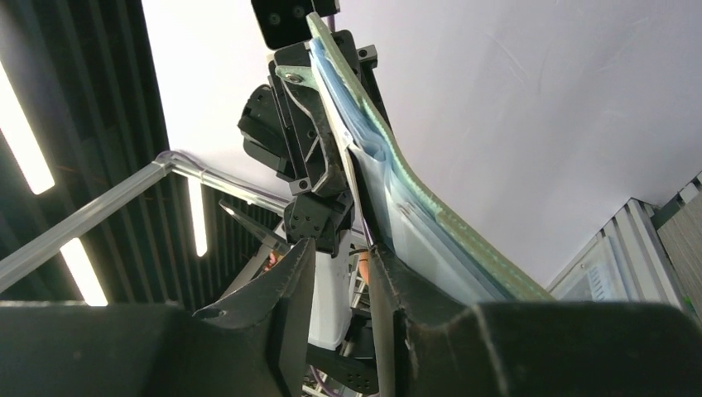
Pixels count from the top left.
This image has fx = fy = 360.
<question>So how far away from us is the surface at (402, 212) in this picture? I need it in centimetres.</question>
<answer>Its depth is about 11.9 cm.</answer>
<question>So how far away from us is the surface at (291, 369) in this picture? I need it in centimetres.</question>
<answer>Its depth is about 8.7 cm.</answer>
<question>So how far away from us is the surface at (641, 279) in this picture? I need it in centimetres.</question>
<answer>Its depth is about 48.1 cm.</answer>
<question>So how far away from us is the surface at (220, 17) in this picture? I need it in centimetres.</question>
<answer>Its depth is about 62.2 cm.</answer>
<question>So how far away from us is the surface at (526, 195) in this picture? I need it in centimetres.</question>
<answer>Its depth is about 63.7 cm.</answer>
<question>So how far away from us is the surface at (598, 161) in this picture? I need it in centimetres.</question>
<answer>Its depth is about 55.9 cm.</answer>
